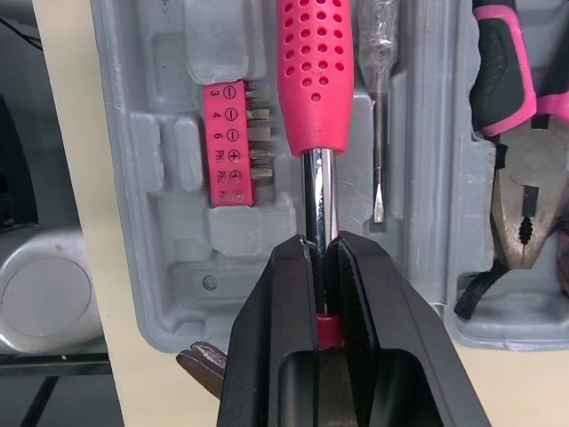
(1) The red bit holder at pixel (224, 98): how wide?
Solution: 0.016 meters
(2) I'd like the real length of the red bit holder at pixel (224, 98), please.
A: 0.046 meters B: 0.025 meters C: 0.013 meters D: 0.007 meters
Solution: A
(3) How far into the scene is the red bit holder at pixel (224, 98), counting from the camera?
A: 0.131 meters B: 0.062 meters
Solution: A
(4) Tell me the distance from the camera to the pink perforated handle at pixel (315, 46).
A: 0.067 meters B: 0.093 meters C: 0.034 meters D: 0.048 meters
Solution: B
